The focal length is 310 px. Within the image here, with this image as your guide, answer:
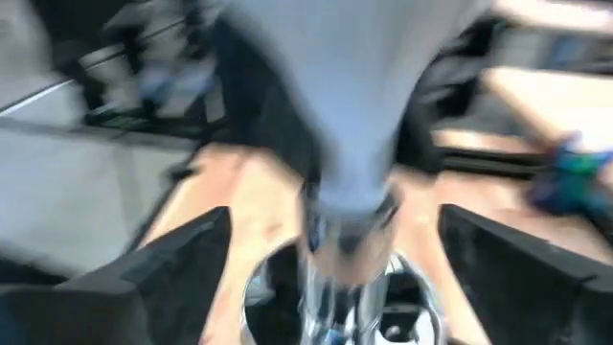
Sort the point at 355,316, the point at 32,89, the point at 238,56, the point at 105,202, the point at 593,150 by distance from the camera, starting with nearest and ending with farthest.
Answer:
the point at 238,56 < the point at 355,316 < the point at 593,150 < the point at 105,202 < the point at 32,89

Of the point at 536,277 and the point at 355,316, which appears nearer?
the point at 536,277

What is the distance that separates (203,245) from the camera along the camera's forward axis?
8.3 centimetres

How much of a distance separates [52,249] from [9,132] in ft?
3.612

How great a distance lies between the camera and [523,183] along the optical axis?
0.619 meters

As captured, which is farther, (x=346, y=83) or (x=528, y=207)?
(x=528, y=207)

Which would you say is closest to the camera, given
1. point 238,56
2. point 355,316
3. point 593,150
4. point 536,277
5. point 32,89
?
point 536,277

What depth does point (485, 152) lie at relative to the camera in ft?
2.218

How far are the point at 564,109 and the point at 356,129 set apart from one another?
931 mm

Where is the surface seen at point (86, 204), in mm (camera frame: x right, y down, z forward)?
(-1022, 159, 1431)

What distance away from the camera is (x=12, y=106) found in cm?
206.8

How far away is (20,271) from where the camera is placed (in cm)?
62.0

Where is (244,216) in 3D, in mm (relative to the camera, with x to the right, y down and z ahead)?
(-97, 73, 498)

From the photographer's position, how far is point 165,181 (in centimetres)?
54.9

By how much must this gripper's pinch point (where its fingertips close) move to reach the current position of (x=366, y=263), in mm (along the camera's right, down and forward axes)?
(16, 21, 23)

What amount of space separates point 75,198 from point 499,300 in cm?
179.6

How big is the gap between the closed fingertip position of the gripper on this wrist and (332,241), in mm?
18

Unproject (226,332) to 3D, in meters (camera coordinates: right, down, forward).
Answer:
(-0.090, 0.185, 0.352)

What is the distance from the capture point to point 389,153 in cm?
10.8

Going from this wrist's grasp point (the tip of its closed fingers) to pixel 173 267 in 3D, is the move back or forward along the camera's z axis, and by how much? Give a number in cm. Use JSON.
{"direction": "back", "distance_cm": 4.0}

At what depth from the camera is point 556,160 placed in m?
0.518

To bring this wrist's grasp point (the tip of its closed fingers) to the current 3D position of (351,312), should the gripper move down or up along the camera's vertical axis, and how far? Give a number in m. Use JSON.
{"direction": "down", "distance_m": 0.052}

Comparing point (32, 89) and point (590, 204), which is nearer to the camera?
point (590, 204)

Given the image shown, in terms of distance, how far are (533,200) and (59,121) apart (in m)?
2.480

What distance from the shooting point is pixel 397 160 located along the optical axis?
113mm

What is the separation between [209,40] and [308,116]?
6.1 centimetres

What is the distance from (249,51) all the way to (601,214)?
2.232 ft
